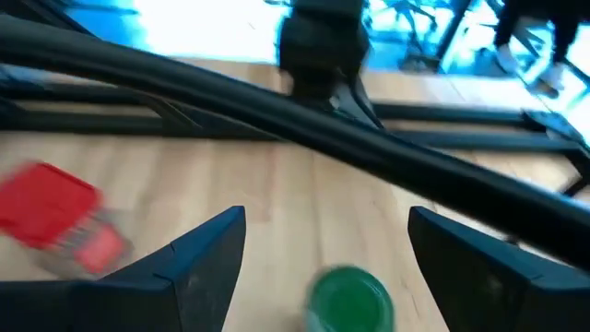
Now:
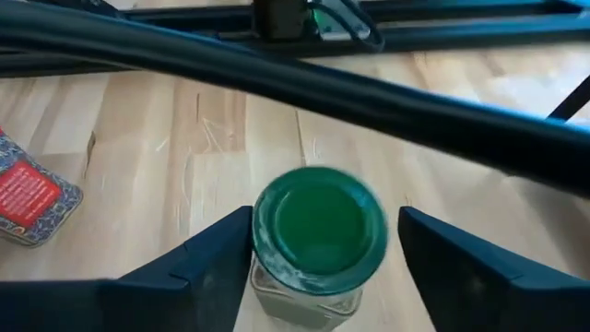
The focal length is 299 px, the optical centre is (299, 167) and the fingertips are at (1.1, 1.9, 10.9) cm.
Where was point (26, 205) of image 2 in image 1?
[97, 255]
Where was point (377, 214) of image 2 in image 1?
[392, 309]
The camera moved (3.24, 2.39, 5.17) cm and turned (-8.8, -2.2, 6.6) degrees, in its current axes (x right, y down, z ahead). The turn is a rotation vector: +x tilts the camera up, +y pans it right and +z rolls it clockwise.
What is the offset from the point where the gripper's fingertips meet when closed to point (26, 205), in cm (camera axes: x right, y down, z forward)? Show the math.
Match in image 1: (97, 255)
Lens distortion: small
With the camera's turn undone = (97, 255) rotated by (8.8, 2.2, -6.6) degrees = (128, 226)
Shift in x = 128 - 26 = 102 px
Pixels from centre = 128 - 299 = -171 px
Depth = (focal length * move right - pixels from centre * move ahead) / shift = (299 * 3.24 - (-171) * 5.17) / 102 = (968.76 - (-884.07)) / 102 = 1852.83 / 102 = 18.2 cm
Right of the camera ≈ -16.9 cm
Down from the camera ≈ 2.3 cm
From the fingertips = (right, down, depth) - fingertips = (-16.9, 2.3, 18.2) - (1.1, 1.9, 10.9) = (-18.0, 0.4, 7.3) cm
Between the fingers? no
